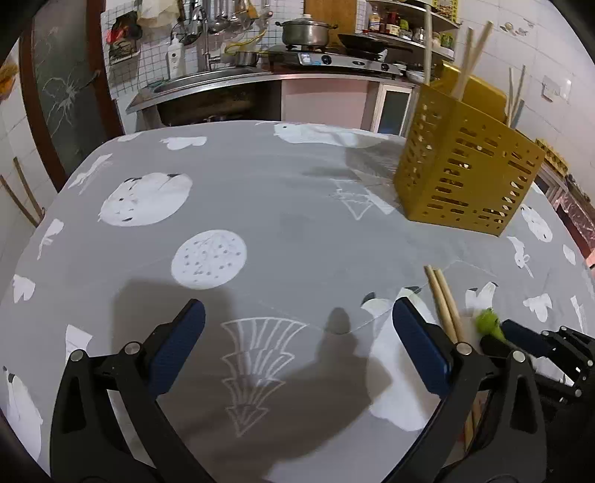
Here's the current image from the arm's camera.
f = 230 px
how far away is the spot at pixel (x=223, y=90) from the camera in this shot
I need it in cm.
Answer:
about 75.7cm
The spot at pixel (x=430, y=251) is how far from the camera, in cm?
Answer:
about 18.7cm
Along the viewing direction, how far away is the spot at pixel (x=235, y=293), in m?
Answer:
about 0.152m
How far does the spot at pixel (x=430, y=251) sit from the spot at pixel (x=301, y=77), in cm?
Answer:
about 90.4cm
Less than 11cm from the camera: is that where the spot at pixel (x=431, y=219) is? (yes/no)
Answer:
no
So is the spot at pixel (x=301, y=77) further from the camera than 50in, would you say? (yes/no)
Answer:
no
